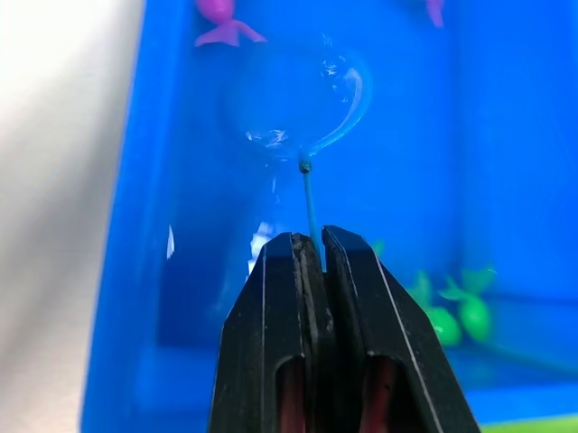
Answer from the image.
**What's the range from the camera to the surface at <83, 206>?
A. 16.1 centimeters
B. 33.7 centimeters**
A.

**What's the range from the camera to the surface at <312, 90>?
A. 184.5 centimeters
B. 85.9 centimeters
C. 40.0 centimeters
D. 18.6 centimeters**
D.

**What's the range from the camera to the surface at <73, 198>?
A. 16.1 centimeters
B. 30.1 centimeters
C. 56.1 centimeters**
A.

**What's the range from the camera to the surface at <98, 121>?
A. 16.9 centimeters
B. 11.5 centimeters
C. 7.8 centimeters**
A.

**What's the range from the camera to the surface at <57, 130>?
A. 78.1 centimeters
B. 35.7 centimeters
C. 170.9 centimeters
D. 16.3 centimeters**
D.

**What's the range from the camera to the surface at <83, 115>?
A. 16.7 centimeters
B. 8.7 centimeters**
A.

